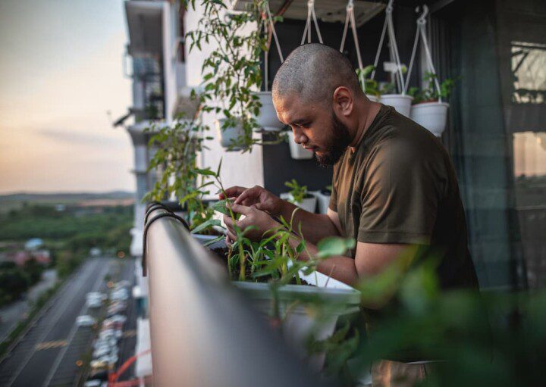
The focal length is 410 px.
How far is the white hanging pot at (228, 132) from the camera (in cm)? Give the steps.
Edges: (225, 118), (225, 149)
Actual size ≈ 15.5 cm
Size in pixels = 149 - 118 = 31 px
Depth = focal length × actual size / size in pixels = 410 × 15.5 / 31 = 205.0 cm
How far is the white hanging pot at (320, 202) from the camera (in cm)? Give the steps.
Edges: (320, 190), (320, 213)
Actual size ≈ 12.7 cm
Size in pixels = 213 - 190 = 23 px
Depth = focal length × actual size / size in pixels = 410 × 12.7 / 23 = 226.4 cm
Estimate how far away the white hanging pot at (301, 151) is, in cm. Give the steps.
Edges: (288, 139), (312, 157)
Actual size ≈ 16.2 cm
Size in pixels = √((312 - 288)² + (157 - 139)²) = 30 px
Depth = focal length × actual size / size in pixels = 410 × 16.2 / 30 = 221.4 cm
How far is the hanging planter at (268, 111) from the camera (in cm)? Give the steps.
Edges: (260, 91), (276, 131)
Actual size ≈ 19.9 cm
Size in pixels = √((276 - 260)² + (131 - 91)²) = 43 px
Depth = focal length × actual size / size in pixels = 410 × 19.9 / 43 = 189.7 cm
